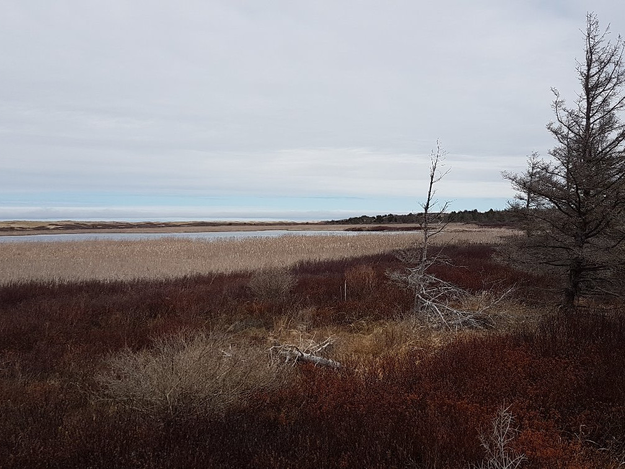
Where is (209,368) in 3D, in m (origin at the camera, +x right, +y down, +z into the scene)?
(-1.05, 1.37, 3.87)

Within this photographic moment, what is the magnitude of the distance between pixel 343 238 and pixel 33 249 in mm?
20693

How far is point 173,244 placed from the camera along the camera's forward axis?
27.1m

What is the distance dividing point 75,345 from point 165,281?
6470 millimetres

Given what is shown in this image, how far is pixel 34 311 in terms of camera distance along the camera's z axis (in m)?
8.03

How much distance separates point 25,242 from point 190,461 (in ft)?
103

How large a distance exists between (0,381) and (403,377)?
4.65m

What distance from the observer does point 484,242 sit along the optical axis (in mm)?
25807

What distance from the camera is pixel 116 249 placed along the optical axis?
2389 centimetres

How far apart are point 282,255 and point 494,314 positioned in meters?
13.7

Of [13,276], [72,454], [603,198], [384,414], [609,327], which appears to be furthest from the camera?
[13,276]

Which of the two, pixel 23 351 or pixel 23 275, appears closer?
pixel 23 351

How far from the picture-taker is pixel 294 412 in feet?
11.6

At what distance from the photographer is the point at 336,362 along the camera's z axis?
5284mm

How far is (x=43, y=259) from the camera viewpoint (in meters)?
18.5

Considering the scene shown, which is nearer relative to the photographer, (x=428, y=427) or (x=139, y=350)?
(x=428, y=427)

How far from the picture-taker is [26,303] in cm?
899

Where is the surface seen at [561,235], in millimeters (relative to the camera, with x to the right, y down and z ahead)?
(5082, 23, 7580)

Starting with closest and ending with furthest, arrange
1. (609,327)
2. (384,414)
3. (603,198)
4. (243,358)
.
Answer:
(384,414)
(243,358)
(609,327)
(603,198)

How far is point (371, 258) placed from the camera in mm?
17772

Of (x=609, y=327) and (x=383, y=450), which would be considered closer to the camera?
(x=383, y=450)

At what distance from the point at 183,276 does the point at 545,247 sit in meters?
11.2

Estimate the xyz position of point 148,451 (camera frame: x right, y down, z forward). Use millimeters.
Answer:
(-1173, 1553, 2703)
